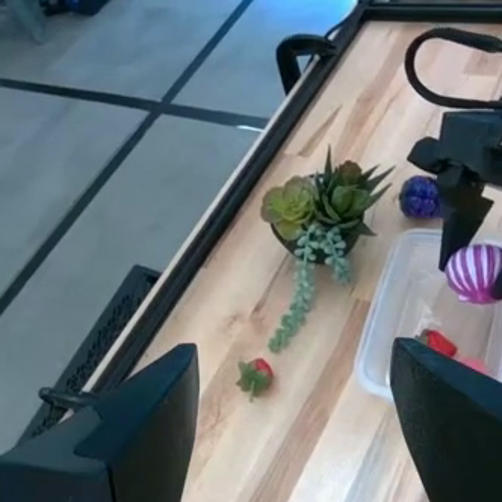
If this photo were mirrored horizontally, would the pink ball appear to the left or right of the succulent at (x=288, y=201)?
A. left B. right

A. left

If the image is turned a quarter turn clockwise, does the pink ball end up higher or lower than the succulent?
A. higher B. lower

B. lower

